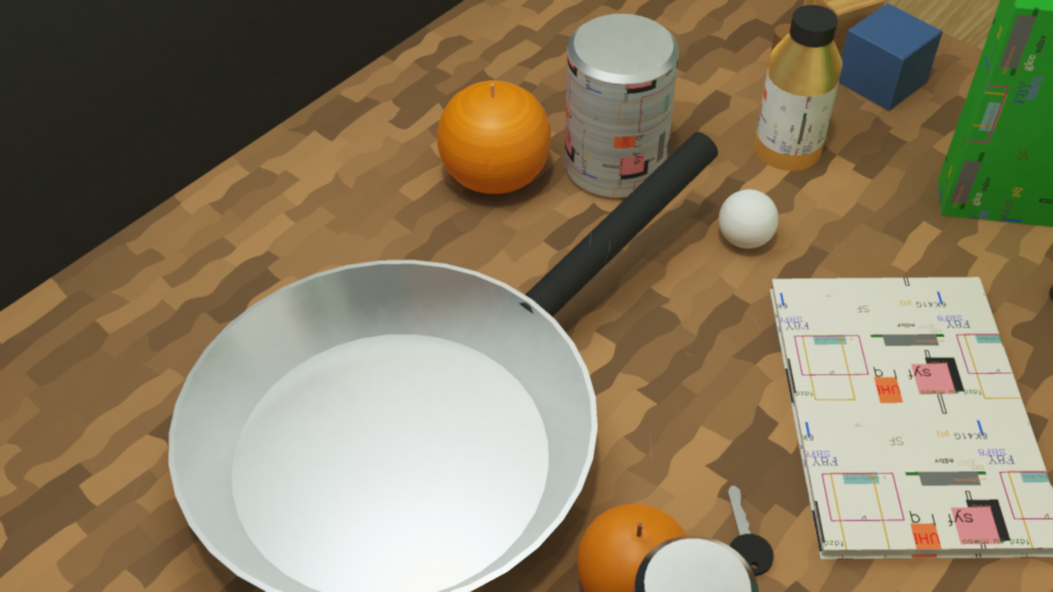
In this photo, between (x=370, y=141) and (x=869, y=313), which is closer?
(x=869, y=313)

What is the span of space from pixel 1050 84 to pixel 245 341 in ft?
1.712

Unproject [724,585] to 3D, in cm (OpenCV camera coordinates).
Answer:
(8.4, 12.3, 51.0)

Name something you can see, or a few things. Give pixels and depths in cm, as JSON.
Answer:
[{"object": "key", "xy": [748, 540], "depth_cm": 67.1}, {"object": "can", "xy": [619, 102], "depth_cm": 78.6}]

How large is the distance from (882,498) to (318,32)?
0.599 meters

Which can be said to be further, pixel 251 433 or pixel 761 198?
pixel 761 198

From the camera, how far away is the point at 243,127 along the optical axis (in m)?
0.991

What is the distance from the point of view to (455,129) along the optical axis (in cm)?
81.3

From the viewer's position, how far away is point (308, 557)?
0.665m

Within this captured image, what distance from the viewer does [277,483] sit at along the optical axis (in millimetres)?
696

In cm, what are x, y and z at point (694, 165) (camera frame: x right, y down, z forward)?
(10.9, -8.5, 78.0)

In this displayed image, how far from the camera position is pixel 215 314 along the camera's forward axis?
0.786 m

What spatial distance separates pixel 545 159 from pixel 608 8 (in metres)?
0.231

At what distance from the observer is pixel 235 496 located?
2.266 ft

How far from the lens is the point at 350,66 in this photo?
1057 mm

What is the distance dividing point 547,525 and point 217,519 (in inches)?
7.15

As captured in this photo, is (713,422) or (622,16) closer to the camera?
(713,422)

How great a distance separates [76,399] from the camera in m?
0.742
